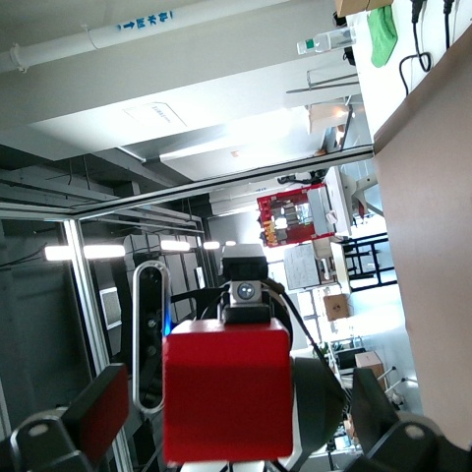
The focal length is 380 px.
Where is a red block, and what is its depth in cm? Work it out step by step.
Pixel: (228, 387)
Opposite edges: (164, 391), (291, 391)
Size in the image = 291 − 164 = 127 px
True size ≈ 5.7 cm
Distance = focal length × true size ÷ size in the image = 380 × 5.7 ÷ 127 = 17.1 cm
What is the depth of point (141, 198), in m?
1.529
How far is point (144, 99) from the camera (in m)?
2.785
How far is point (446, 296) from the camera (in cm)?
96.7
